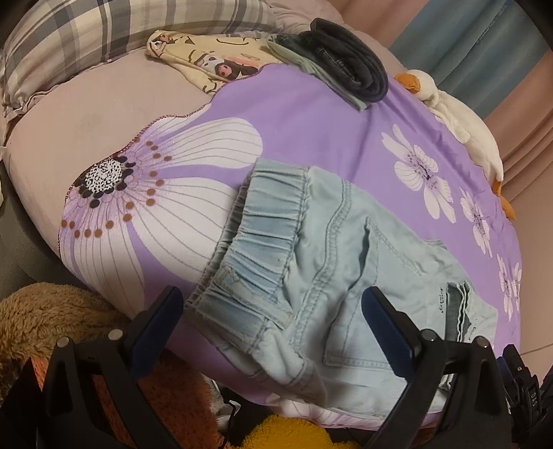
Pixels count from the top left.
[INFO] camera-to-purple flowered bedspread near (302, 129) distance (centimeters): 22.9
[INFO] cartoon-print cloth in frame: True
